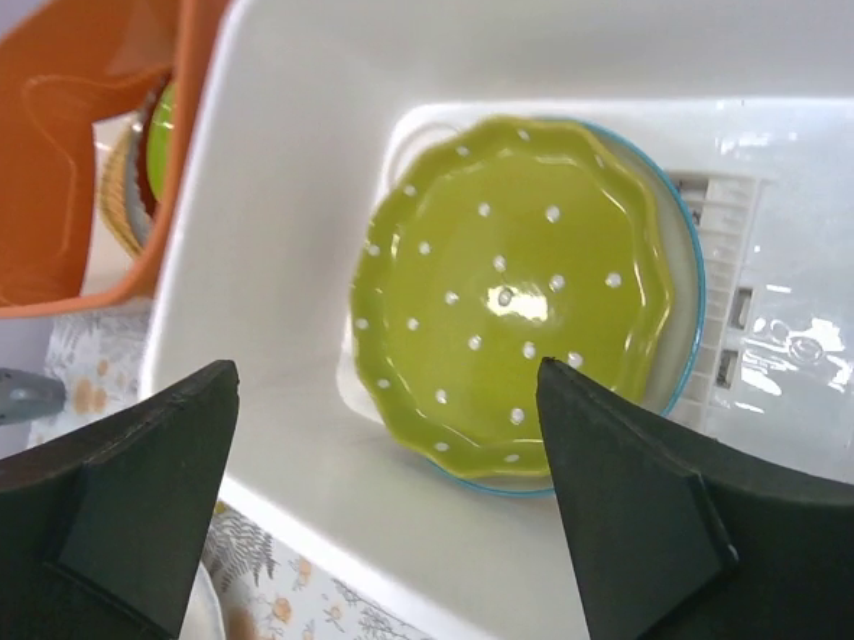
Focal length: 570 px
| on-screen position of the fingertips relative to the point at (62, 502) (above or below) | Above |
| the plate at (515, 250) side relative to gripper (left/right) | Right |
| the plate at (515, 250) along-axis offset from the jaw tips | 14.0 cm |
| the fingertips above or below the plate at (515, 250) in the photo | Below |
